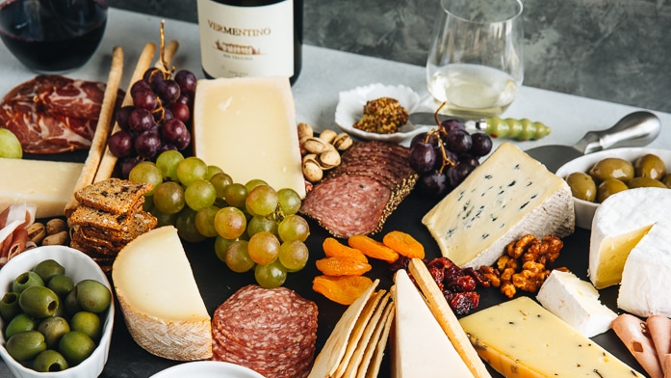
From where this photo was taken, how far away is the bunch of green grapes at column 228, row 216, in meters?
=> 0.761
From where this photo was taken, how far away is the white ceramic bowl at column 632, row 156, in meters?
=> 0.854
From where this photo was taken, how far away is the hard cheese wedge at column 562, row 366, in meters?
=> 0.701
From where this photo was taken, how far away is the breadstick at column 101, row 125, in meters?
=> 0.858
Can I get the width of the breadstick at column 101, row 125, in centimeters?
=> 0.9
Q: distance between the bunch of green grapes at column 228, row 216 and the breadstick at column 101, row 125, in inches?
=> 6.3
